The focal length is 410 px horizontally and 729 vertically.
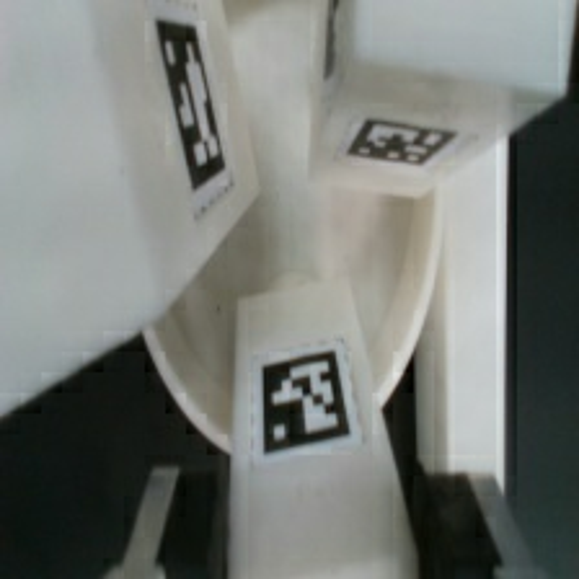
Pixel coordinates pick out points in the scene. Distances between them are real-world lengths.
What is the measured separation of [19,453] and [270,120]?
0.123 metres

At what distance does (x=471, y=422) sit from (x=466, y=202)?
43mm

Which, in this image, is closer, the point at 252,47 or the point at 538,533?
the point at 252,47

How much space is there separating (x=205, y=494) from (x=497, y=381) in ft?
0.344

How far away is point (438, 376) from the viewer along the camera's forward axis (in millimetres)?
146

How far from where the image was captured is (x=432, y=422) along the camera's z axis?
0.155 meters

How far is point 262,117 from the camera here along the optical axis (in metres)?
0.152

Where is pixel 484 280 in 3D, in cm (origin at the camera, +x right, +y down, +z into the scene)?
(6.3, -0.1, 13.4)

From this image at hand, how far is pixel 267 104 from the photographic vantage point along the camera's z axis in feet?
0.497

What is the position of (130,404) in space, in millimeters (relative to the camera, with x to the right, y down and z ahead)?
(-65, 27, 163)

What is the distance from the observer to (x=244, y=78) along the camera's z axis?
15.0 cm

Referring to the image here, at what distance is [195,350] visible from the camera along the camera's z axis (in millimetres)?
152

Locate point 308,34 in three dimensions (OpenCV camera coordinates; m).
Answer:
(0.006, -0.051, 0.149)

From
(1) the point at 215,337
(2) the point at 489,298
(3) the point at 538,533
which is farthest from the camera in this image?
(3) the point at 538,533

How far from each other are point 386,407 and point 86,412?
121 mm

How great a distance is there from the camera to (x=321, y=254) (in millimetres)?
156

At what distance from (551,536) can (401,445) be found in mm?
75

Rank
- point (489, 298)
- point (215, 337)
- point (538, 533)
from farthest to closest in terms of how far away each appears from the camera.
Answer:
1. point (538, 533)
2. point (215, 337)
3. point (489, 298)

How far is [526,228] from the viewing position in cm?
16.6

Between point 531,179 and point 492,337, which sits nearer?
point 492,337

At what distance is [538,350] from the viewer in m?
0.172

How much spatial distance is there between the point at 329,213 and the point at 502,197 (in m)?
0.059
